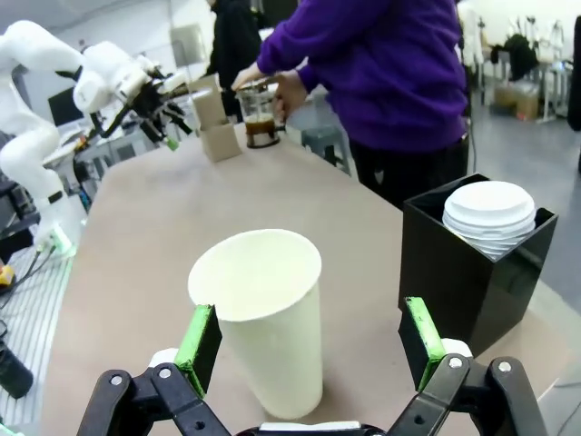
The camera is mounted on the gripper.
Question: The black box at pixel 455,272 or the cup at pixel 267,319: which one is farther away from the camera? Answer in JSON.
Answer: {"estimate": "black box"}

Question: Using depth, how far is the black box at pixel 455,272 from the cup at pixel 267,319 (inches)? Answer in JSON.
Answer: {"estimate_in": 6}

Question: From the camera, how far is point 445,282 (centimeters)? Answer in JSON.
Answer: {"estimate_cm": 26}

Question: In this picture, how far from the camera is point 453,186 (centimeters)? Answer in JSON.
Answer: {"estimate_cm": 31}

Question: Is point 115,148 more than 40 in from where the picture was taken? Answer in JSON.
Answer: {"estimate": true}

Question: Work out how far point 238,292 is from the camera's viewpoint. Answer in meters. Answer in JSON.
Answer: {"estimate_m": 0.24}

